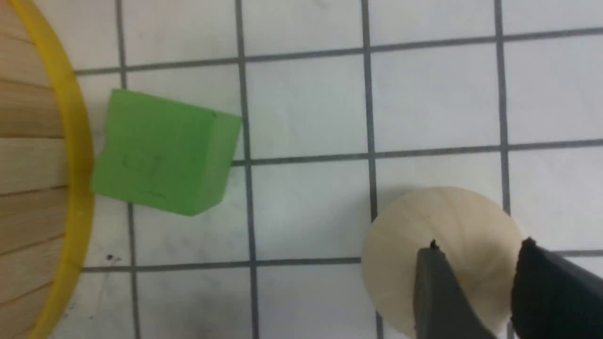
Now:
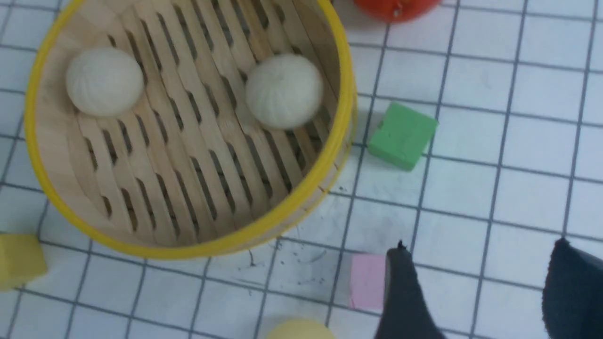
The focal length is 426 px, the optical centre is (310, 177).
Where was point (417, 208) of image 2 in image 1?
[249, 263]
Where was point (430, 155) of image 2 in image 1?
[250, 161]
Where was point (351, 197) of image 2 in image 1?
[131, 269]
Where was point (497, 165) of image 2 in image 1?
[368, 155]
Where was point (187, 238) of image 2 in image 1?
out of view
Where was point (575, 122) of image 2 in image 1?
[493, 38]
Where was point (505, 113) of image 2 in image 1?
[362, 50]
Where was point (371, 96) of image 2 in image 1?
[118, 69]
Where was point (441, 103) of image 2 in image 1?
[245, 58]
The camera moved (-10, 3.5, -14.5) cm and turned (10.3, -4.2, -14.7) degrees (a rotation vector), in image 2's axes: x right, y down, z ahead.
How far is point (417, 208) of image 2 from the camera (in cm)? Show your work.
In image 1: (249, 263)
Lens distortion: small
Corrected for the turn = (249, 263) rotated by (-10.3, 4.2, 14.7) degrees = (247, 329)
Shift in x = 247 - 417 = -170 px
Pixels from centre = 247 - 310 = -63 px
Depth = (focal length * move right - pixels from centre * move ahead) / shift = (426 * (-10) - (-63) * (-14.5)) / (-170) = (-4260 - 913.5) / (-170) = -5173.5 / (-170) = 30.4 cm
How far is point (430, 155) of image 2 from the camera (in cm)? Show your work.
In image 1: (250, 161)
Lens distortion: small
Corrected for the turn = (250, 161) rotated by (-10.3, 4.2, 14.7) degrees = (277, 226)
Shift in x = 277 - 430 = -153 px
Pixels from centre = 277 - 310 = -33 px
Depth = (focal length * move right - pixels from centre * move ahead) / shift = (426 * (-10) - (-33) * (-14.5)) / (-153) = (-4260 - 478.5) / (-153) = -4738.5 / (-153) = 31.0 cm
